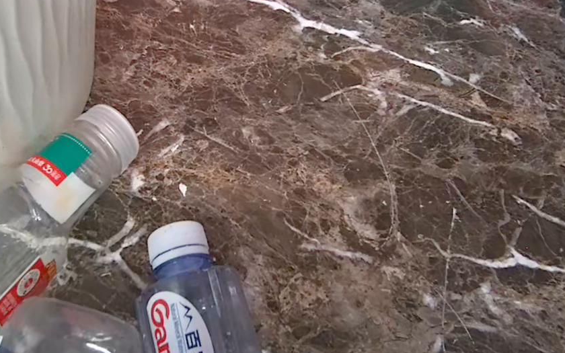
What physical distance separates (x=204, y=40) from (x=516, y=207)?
10.37 inches

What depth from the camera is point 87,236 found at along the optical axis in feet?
0.865

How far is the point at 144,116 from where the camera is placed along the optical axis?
0.310 m

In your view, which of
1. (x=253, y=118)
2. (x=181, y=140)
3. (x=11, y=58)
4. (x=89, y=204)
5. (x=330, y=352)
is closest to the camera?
(x=11, y=58)

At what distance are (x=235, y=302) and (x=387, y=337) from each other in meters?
0.113

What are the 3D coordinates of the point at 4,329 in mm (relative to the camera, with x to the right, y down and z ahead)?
(-126, 65, 193)

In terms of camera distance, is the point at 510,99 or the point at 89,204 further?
the point at 510,99

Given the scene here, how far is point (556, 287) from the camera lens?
35.0 centimetres

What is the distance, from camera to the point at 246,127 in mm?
332

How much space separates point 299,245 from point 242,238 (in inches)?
1.47

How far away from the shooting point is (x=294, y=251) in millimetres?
301

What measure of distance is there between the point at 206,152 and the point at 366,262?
0.408 ft

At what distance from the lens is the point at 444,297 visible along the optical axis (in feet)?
1.050

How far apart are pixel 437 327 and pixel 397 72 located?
194mm

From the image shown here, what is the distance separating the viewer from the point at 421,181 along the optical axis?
0.358 metres

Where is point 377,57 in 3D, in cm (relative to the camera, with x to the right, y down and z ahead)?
(7.9, -9.8, 40.7)

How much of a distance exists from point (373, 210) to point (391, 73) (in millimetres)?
128

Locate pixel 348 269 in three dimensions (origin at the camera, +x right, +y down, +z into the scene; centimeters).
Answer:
(3.8, 5.4, 30.7)

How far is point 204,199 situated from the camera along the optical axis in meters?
0.297

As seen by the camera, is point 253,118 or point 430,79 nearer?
point 253,118

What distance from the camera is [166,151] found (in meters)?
0.304

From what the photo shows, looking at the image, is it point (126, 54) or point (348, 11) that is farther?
point (348, 11)

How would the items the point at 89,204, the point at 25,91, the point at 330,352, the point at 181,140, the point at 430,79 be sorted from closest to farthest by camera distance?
the point at 25,91, the point at 89,204, the point at 330,352, the point at 181,140, the point at 430,79
